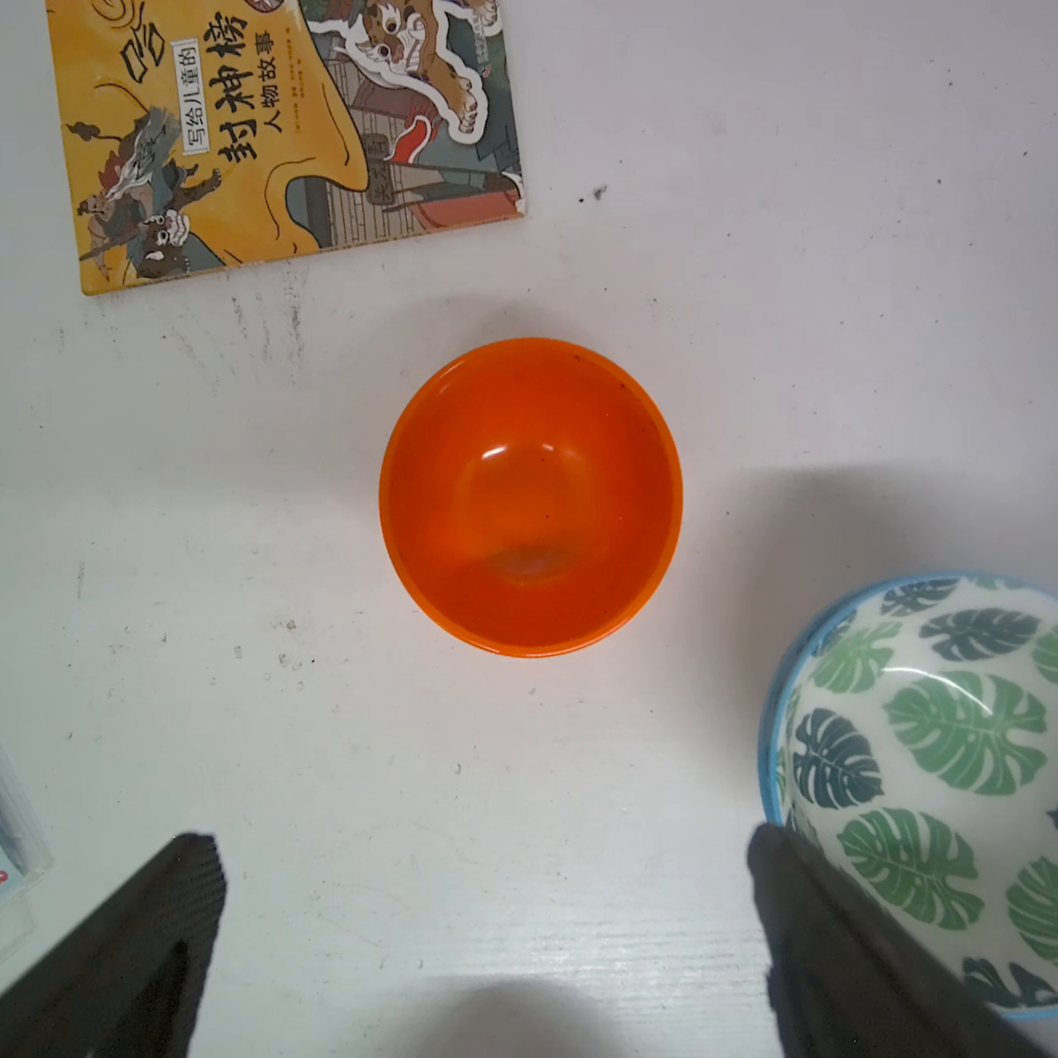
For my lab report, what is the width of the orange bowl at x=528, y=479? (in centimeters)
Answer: Just about 11.0 centimeters.
